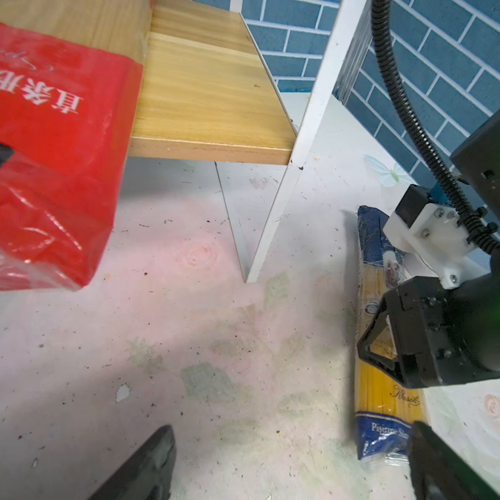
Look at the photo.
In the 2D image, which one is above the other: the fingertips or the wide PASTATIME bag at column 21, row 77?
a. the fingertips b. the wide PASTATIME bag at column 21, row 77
b
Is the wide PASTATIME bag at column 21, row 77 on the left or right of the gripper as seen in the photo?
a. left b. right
a
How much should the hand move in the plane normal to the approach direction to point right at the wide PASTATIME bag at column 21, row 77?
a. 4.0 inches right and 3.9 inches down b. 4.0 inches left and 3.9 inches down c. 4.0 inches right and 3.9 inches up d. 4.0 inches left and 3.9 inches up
d
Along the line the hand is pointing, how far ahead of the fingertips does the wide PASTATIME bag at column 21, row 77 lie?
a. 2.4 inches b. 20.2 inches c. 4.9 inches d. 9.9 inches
a
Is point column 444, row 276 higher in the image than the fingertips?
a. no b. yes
b
